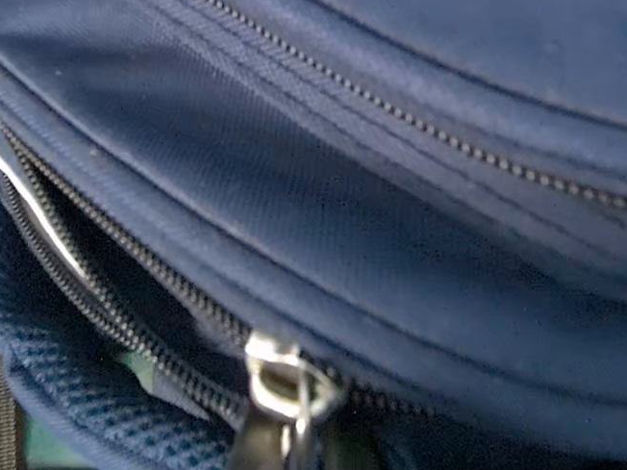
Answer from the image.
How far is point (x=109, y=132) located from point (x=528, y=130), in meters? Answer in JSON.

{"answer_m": 0.067}

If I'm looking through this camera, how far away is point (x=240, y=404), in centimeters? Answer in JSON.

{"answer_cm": 12.1}

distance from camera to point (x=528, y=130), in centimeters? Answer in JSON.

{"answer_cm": 7.7}

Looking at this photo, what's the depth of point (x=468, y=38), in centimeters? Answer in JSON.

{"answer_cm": 7.8}

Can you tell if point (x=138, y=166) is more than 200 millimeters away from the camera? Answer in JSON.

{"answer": false}

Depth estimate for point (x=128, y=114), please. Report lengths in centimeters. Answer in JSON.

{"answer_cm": 10.8}

